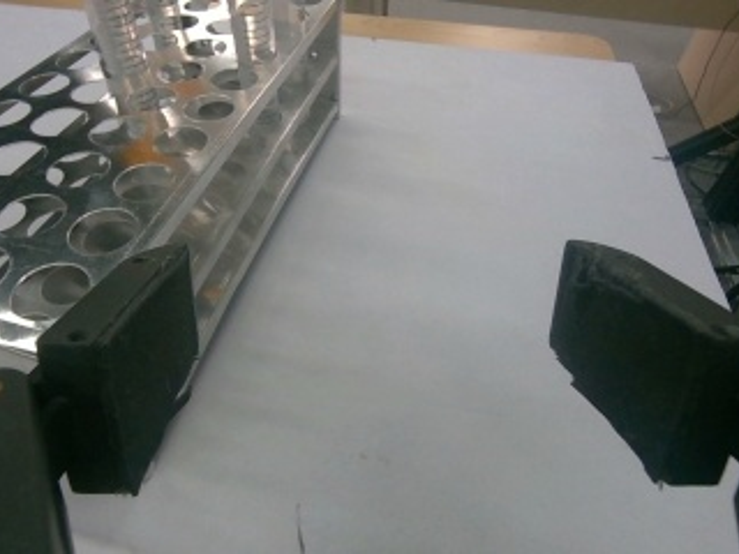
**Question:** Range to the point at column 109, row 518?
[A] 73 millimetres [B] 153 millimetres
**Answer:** B

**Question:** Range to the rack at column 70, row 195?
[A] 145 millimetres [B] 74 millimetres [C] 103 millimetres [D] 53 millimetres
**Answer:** A

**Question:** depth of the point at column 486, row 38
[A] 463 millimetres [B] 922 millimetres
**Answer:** A

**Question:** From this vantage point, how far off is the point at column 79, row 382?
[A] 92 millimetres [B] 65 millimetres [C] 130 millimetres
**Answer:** B

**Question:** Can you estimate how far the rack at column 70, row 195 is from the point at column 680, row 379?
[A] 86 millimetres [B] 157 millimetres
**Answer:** B

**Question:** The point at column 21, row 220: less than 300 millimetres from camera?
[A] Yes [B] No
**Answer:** A

